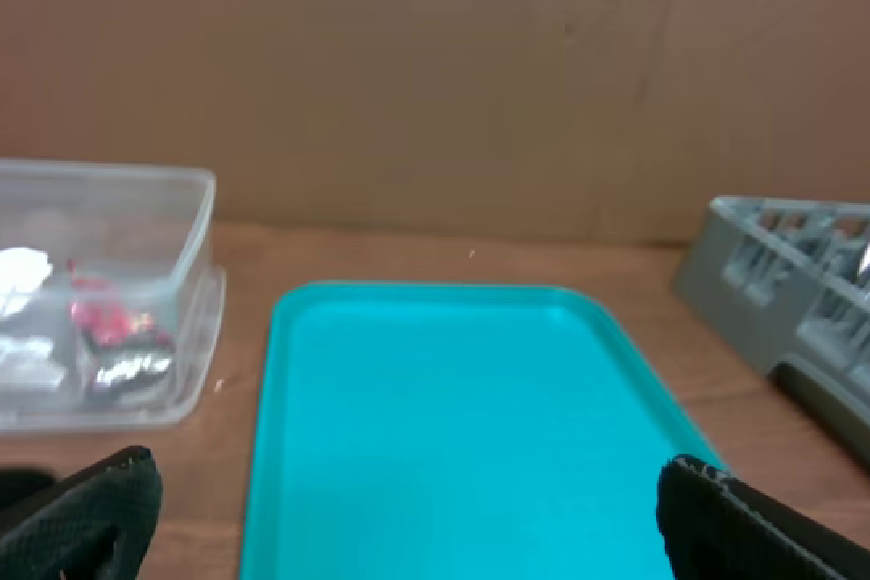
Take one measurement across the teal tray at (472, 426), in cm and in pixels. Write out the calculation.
Physical size ≈ 30.6 cm
Edge pixels: (256, 431), (698, 431)
Size in pixels = 698 - 256 = 442 px
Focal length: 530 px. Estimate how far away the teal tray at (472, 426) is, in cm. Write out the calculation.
Distance = focal length × physical size / size in pixels = 530 × 30.6 / 442 = 36.7 cm
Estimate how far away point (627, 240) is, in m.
0.663
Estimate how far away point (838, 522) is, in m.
0.343
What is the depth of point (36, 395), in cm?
32.6
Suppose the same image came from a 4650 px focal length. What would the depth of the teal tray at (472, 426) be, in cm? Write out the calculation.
Distance = focal length × physical size / size in pixels = 4650 × 30.6 / 442 = 321.9 cm
